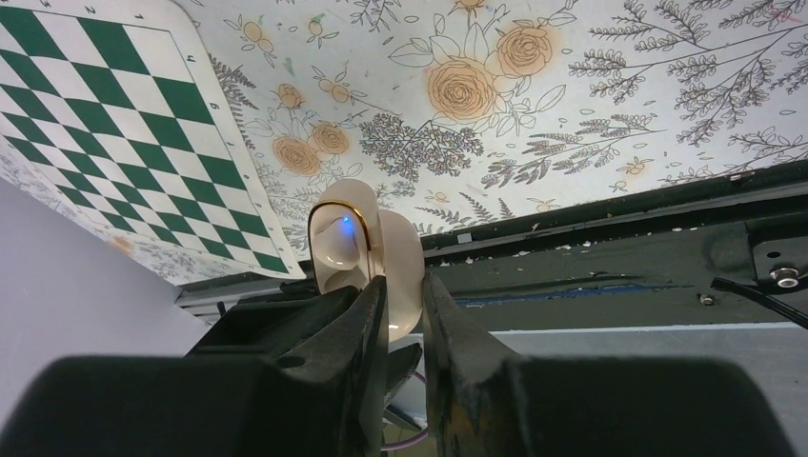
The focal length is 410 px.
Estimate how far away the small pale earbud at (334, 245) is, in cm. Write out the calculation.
Physical size ≈ 1.7 cm
Opposite edges: (330, 225), (339, 270)
Apparent size = √((339 - 330)² + (270 - 225)²) = 46 px
Depth = focal length · physical size / apparent size = 410 · 1.7 / 46 = 15.2 cm
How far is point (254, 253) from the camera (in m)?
0.476
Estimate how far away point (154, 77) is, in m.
0.295
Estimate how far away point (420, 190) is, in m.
0.310
